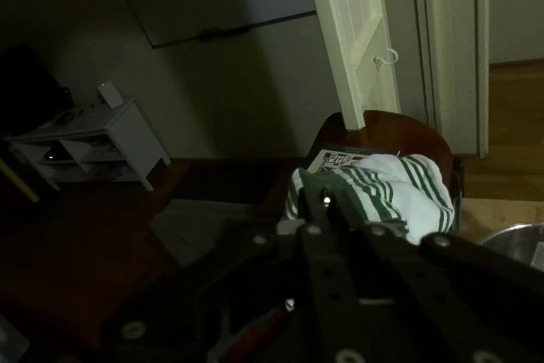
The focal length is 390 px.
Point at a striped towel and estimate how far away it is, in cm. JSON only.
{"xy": [393, 186], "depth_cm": 49.5}
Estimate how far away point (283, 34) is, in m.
2.021
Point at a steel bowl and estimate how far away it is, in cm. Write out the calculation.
Location: (514, 241)
Edge pixels: (531, 223), (532, 256)
Apparent span = √((532 − 531)² + (256 − 223)²) = 33 px
Actual span ≈ 4.6 cm
Depth = focal length × actual span / apparent span = 390 × 4.6 / 33 = 54.4 cm
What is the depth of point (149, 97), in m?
2.780
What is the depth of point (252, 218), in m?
1.234
